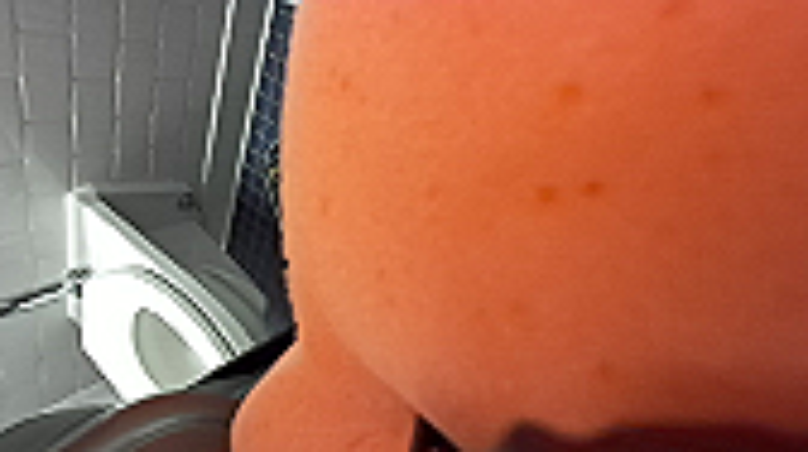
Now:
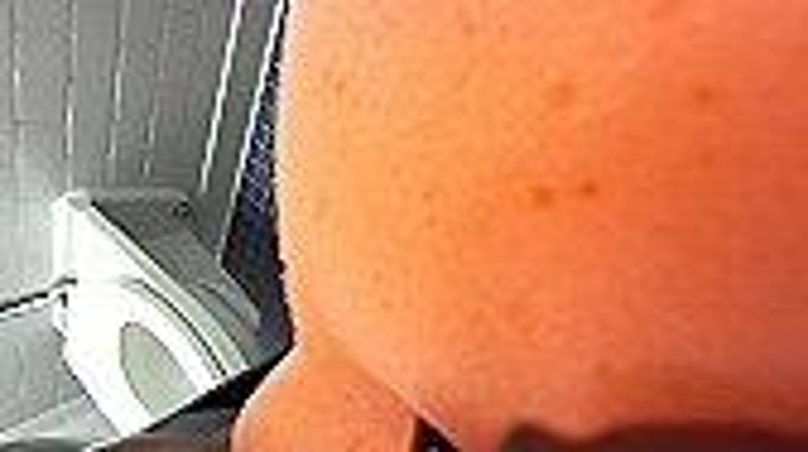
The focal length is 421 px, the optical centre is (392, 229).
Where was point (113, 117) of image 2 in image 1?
[115, 114]
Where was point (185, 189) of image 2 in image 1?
[188, 181]
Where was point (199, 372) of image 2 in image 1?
[209, 352]
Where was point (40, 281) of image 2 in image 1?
[55, 273]
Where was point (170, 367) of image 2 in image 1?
[181, 348]
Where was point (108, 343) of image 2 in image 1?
[122, 331]
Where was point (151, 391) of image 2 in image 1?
[165, 372]
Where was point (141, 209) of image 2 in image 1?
[147, 201]
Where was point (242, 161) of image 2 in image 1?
[243, 151]
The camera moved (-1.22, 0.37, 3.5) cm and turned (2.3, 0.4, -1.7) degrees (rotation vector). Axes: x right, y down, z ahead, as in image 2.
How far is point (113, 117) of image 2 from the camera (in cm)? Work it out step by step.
Match in image 1: (115, 114)
Lens distortion: small
Without the rotation = (115, 114) rotated by (-2.3, -0.4, 1.7) degrees = (117, 123)
Shift in y = 123 − 117 = 6 px, too small to triangulate
Estimated depth ≈ 97.1 cm
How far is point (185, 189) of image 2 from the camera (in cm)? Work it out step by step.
Match in image 1: (188, 181)
Lens distortion: small
Without the rotation = (188, 181) rotated by (-2.3, -0.4, 1.7) degrees = (186, 192)
Shift in y = 192 − 189 = 3 px, too small to triangulate
Estimated depth ≈ 118.4 cm
